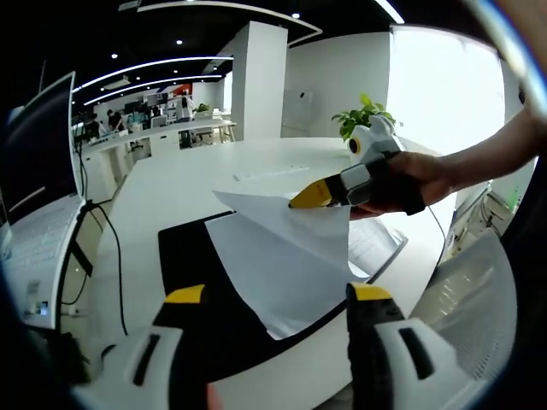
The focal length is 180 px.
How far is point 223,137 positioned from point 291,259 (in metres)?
3.73

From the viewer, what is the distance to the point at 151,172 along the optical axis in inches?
25.49

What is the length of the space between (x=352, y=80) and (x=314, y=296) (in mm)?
3143

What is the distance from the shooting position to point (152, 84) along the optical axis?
4.38 meters

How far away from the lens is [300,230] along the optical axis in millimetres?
208

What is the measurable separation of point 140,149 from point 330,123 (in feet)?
16.17

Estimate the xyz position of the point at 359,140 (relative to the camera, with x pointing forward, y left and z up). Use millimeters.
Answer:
(225, -117, 91)

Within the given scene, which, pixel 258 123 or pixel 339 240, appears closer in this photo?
pixel 339 240

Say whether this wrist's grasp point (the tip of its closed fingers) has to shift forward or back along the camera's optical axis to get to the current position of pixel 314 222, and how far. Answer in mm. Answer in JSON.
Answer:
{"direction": "forward", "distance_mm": 90}

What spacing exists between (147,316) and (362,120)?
1.10 metres

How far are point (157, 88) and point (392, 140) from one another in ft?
25.16

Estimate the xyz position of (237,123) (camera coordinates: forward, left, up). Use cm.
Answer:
(286.0, 68.6, 141.5)

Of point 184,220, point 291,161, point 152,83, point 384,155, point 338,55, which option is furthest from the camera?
point 152,83

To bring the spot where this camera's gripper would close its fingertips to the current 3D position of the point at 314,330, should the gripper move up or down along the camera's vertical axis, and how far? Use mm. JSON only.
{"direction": "down", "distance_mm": 107}

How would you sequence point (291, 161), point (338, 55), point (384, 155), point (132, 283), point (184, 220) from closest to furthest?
point (384, 155) → point (132, 283) → point (184, 220) → point (291, 161) → point (338, 55)

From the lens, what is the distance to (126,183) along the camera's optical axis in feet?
1.81

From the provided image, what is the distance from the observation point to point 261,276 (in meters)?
0.27

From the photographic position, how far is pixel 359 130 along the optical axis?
0.22m

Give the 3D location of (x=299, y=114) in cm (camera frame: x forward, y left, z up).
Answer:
(325.9, -45.5, 179.0)

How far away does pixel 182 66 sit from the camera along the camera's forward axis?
429.1 centimetres

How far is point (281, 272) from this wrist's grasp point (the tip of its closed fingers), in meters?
0.17

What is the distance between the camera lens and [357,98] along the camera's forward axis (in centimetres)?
227.3

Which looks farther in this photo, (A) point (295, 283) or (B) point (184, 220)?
(B) point (184, 220)

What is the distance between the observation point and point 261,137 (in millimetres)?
3015

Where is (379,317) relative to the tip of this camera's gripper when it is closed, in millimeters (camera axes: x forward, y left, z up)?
(-53, -45, 6)

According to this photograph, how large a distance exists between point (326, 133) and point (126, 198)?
3.16 meters

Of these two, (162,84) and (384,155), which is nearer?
(384,155)
